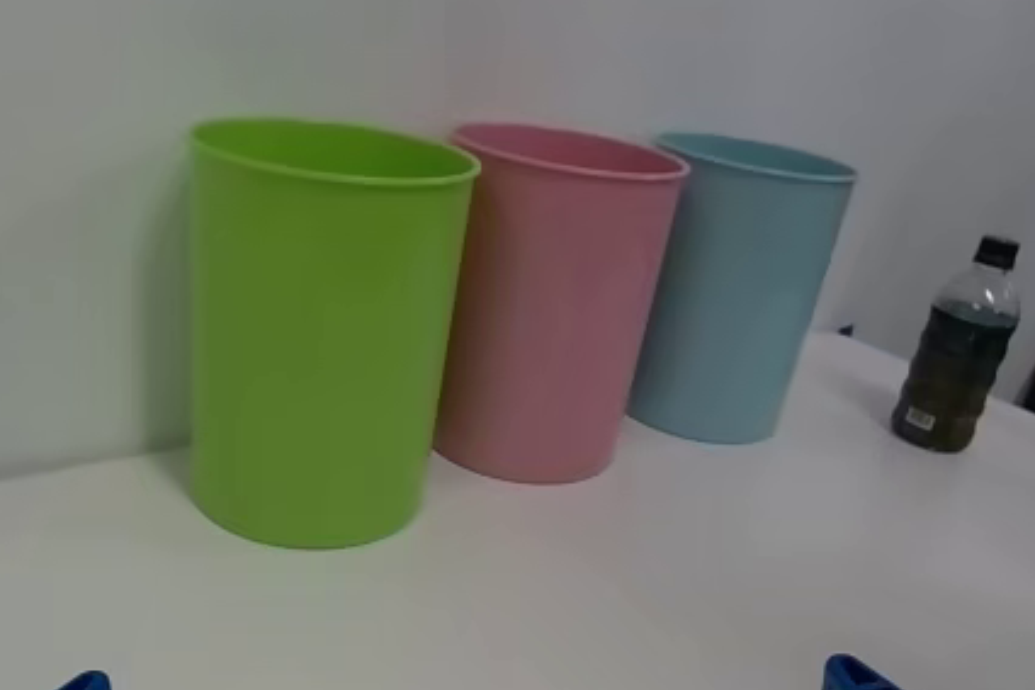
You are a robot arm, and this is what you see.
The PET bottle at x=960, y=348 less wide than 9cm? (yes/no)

yes

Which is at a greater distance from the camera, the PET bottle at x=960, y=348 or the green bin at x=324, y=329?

the PET bottle

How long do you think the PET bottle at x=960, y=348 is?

18.1cm

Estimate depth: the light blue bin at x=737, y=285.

68.0cm

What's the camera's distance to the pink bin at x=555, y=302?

58.1cm

